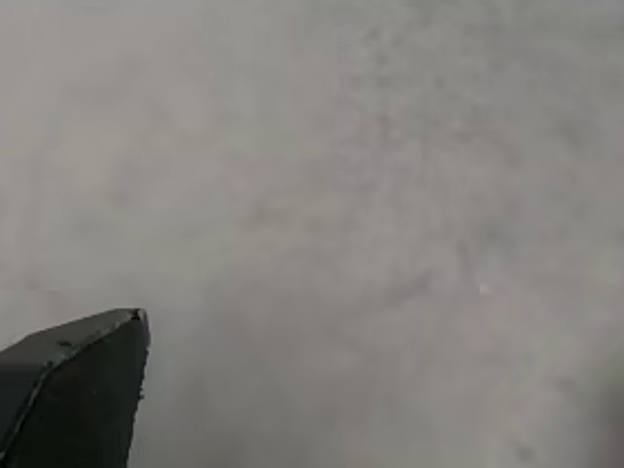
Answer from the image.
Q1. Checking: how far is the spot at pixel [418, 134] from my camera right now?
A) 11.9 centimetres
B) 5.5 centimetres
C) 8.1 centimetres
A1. A

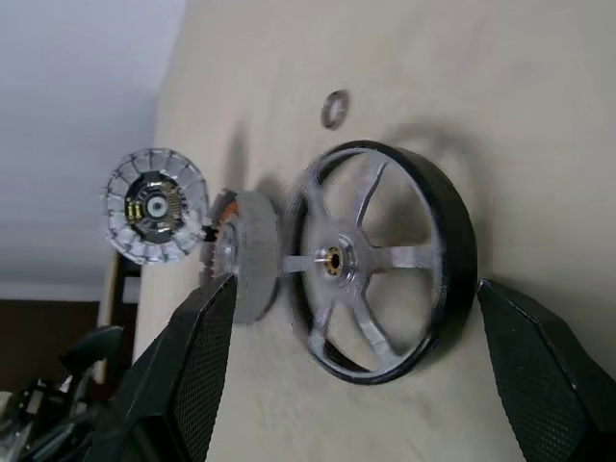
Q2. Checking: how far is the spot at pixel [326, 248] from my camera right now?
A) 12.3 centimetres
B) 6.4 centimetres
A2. A

